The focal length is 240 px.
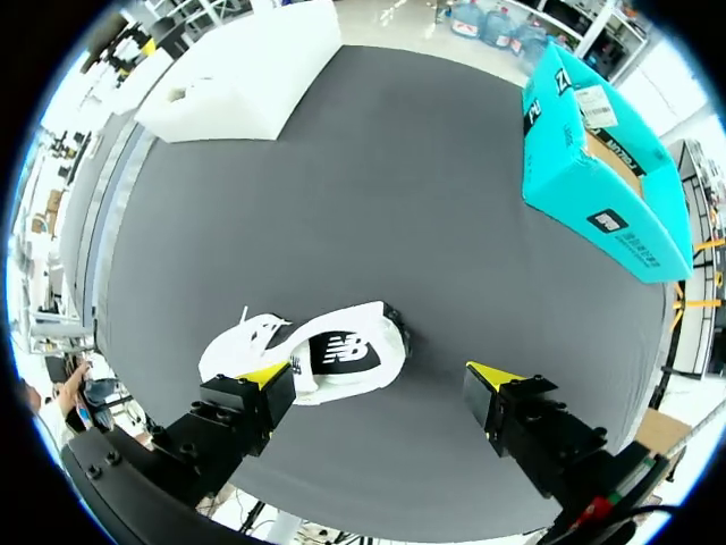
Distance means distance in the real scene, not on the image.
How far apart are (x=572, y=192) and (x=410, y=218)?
0.226 meters

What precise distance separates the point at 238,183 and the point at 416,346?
0.367 m

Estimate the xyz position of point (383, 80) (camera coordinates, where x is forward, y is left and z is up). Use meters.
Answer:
(0.318, -0.007, 0.360)

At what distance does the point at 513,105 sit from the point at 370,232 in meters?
0.380

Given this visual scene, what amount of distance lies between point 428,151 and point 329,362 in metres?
0.311

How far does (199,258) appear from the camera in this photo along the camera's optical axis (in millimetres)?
311

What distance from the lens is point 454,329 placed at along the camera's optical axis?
0.292 meters

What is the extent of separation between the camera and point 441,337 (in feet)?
0.958

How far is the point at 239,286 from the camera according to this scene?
0.305 metres

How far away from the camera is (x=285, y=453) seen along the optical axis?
287 millimetres

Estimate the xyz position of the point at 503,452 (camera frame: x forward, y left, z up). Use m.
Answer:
(0.062, -0.045, -0.063)

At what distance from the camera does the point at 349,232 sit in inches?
11.96

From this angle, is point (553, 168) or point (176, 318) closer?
point (553, 168)

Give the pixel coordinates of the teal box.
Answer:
(601, 158)

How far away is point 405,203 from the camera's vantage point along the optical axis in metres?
0.303

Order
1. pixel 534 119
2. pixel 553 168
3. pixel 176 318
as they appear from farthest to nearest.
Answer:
1. pixel 176 318
2. pixel 534 119
3. pixel 553 168

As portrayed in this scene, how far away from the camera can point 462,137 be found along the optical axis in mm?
307

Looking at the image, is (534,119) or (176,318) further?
(176,318)
